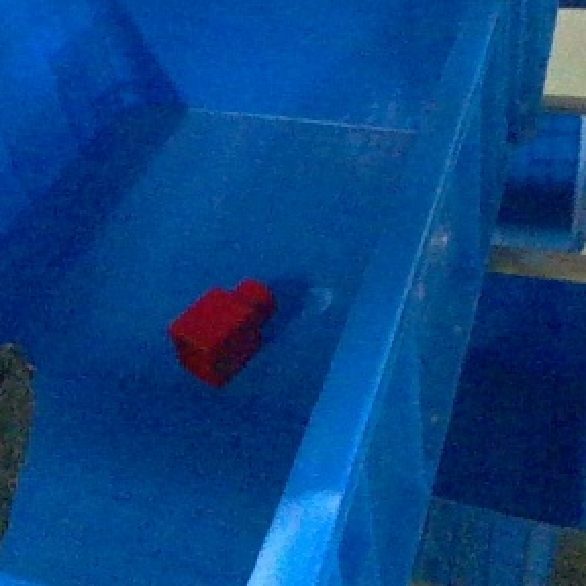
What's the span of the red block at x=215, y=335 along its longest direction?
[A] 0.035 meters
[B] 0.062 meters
B
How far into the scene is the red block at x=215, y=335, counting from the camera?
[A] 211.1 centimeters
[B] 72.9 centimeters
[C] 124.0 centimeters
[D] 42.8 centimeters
D
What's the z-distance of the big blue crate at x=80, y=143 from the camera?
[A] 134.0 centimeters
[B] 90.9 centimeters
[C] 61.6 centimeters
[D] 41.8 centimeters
C
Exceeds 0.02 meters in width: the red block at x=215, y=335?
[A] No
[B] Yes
B
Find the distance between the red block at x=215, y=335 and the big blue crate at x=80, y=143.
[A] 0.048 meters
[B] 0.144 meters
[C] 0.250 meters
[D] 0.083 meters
C
